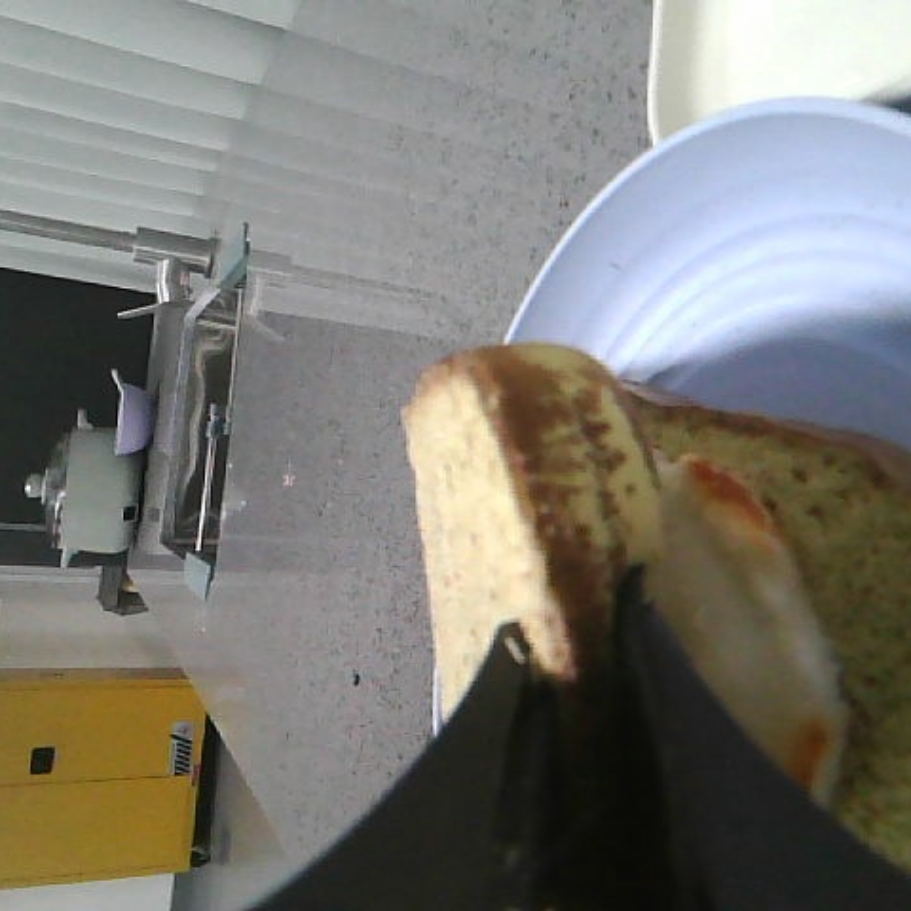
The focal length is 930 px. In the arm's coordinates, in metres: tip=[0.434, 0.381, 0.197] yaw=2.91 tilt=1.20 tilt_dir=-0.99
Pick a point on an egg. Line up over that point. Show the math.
Egg: at (724, 570)
Going straight down, the gripper lands at: (807, 695)
Gap right in the image: about -0.002 m
Gap up in the image: about 0.017 m
Image right, in the arm's axes = (cos(yaw), sin(yaw)) = (cos(2.91), sin(2.91)) = (-0.973, 0.230)
Image up, in the arm's axes = (-sin(yaw), cos(yaw)) = (-0.230, -0.973)
Move = gap right * image right + gap up * image up = -0.002 * (-0.973, 0.230) + 0.017 * (-0.230, -0.973) = (-0.002, -0.017) m
Target = tip + move = (0.434, 0.381) + (-0.002, -0.017) = (0.432, 0.364) m
Length of the move = sqrt((-0.002)^2 + (-0.017)^2) = 0.017 m
Lined up before the move (within 0.02 m)? 0.017 < 0.02, so yes
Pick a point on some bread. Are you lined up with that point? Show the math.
Bread: at (513, 486)
Going straight down, the gripper lands at: (807, 695)
Gap right in the image: about 0.014 m, ignoring height (the point only appears left of the landing spot because of the viewpoint)
Gap up in the image: about 0.021 m
Image right, in the arm's axes = (cos(yaw), sin(yaw)) = (cos(2.91), sin(2.91)) = (-0.973, 0.230)
Image up, in the arm's axes = (-sin(yaw), cos(yaw)) = (-0.230, -0.973)
Move = gap right * image right + gap up * image up = 0.014 * (-0.973, 0.230) + 0.021 * (-0.230, -0.973) = (-0.018, -0.017) m
Target = tip + move = (0.434, 0.381) + (-0.018, -0.017) = (0.416, 0.364) m
Length of the move = sqrt((-0.018)^2 + (-0.017)^2) = 0.025 m
Lined up (within 0.02 m)? 0.025 >= 0.02, so no
